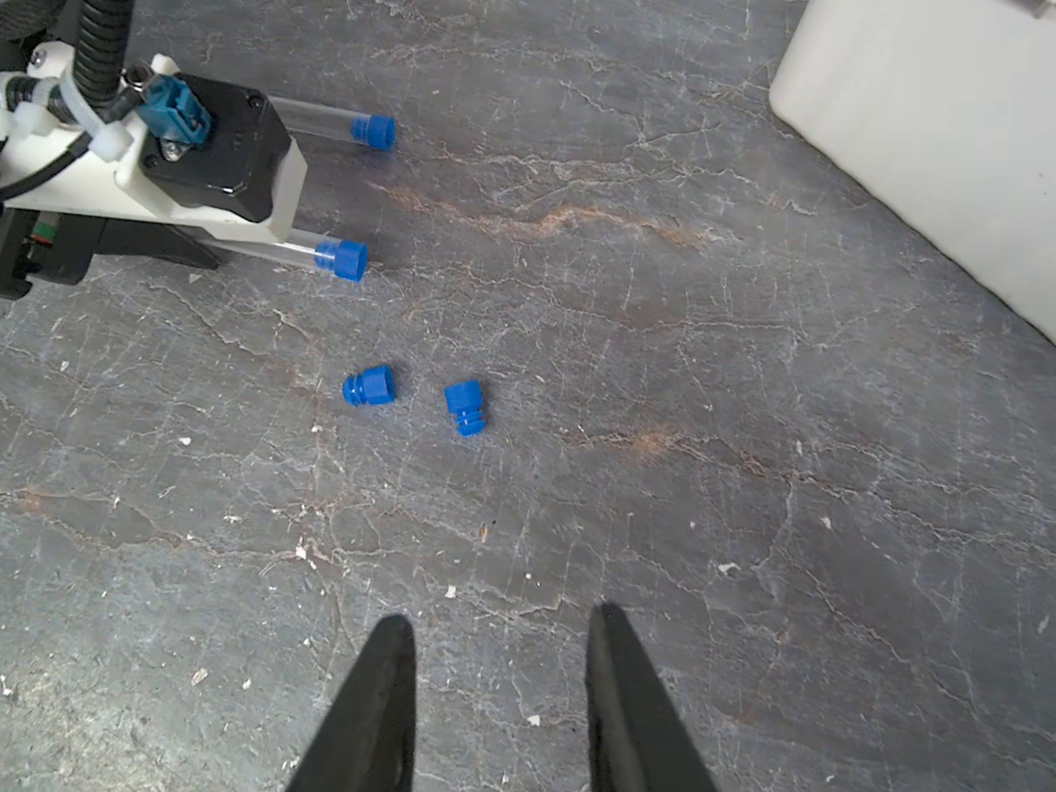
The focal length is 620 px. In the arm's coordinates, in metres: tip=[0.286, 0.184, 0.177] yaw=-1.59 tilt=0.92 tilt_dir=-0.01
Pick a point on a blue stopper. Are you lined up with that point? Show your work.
Blue stopper: at (466, 392)
Spot straight below the gripper: (498, 649)
Error right in the image ≈ -0.015 m
Error up in the image ≈ 0.093 m
Image right, in the arm's axes = (cos(yaw), sin(yaw)) = (cos(-1.59), sin(-1.59)) = (-0.019, -1.000)
Image up, in the arm's axes = (-sin(yaw), cos(yaw)) = (1.000, -0.019)
Move = error right * image right + error up * image up = -0.015 * (-0.019, -1.000) + 0.093 * (1.000, -0.019) = (0.093, 0.013) m
New position = tip + move = (0.286, 0.184) + (0.093, 0.013) = (0.379, 0.197) m
Length of the move = sqrt(0.093^2 + 0.013^2) = 0.094 m
Lined up (within 0.02 m)? 0.094 >= 0.02, so no
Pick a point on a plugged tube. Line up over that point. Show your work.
Plugged tube: at (338, 124)
Spot straight below the gripper: (498, 649)
Error right in the image ≈ -0.087 m
Error up in the image ≈ 0.231 m
Image right, in the arm's axes = (cos(yaw), sin(yaw)) = (cos(-1.59), sin(-1.59)) = (-0.019, -1.000)
Image up, in the arm's axes = (-sin(yaw), cos(yaw)) = (1.000, -0.019)
Move = error right * image right + error up * image up = -0.087 * (-0.019, -1.000) + 0.231 * (1.000, -0.019) = (0.233, 0.083) m
New position = tip + move = (0.286, 0.184) + (0.233, 0.083) = (0.519, 0.267) m
Length of the move = sqrt(0.233^2 + 0.083^2) = 0.247 m
Already lined up (within 0.02 m)? 0.247 >= 0.02, so no
